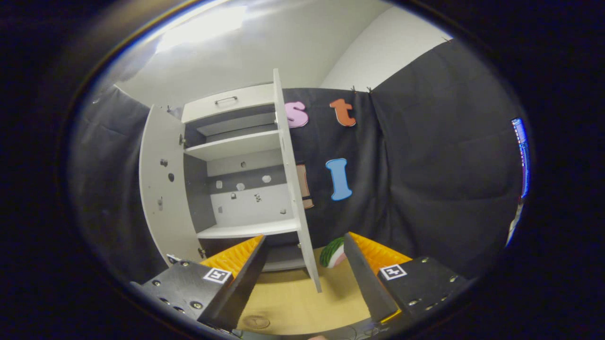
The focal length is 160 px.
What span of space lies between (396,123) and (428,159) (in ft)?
1.448

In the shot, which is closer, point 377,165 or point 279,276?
point 279,276

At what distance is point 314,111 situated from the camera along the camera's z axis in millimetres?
1080

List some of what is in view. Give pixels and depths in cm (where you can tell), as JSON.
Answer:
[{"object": "coaster", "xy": [255, 321]}, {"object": "wooden table", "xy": [302, 302]}, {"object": "watermelon-slice toy", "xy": [332, 252], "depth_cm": 71.9}]

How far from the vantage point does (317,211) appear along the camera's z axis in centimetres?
101.6

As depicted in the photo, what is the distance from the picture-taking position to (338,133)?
43.40 inches

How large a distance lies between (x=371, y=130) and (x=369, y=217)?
0.824m

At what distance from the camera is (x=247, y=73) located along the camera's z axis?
71.12 inches

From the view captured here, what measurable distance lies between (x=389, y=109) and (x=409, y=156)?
0.487 m

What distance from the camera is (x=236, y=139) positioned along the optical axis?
0.600 m

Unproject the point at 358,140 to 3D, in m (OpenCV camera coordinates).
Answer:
(0.450, -0.304, 1.147)

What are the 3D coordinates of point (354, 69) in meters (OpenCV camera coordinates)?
(0.669, -1.545, 1.452)

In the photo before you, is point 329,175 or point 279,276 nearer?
point 279,276

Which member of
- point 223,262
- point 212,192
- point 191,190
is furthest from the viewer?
point 212,192

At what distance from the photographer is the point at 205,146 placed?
57.9 cm

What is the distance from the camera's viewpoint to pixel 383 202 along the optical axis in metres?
1.125

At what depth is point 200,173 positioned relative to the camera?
711 millimetres

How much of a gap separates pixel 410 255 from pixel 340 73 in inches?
105.14
